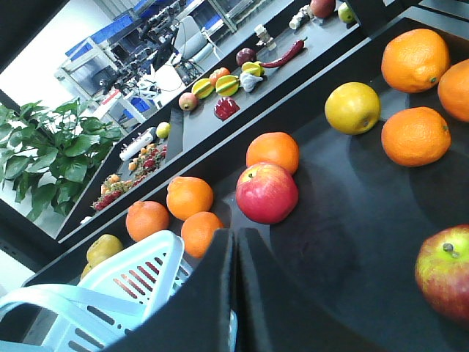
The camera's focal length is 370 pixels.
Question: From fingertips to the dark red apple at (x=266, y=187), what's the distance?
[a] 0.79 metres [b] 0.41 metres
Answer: b

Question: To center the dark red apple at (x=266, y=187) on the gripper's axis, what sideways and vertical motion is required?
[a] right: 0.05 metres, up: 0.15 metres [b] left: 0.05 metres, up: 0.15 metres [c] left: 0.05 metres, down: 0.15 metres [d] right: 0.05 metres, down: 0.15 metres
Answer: d

